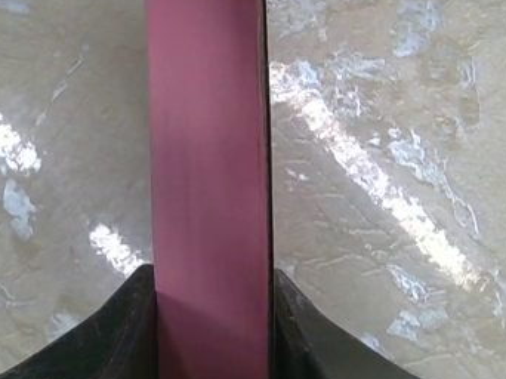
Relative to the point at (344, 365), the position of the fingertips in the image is higher.
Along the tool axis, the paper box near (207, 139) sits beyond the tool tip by 0.6 cm.
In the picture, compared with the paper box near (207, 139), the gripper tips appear lower.
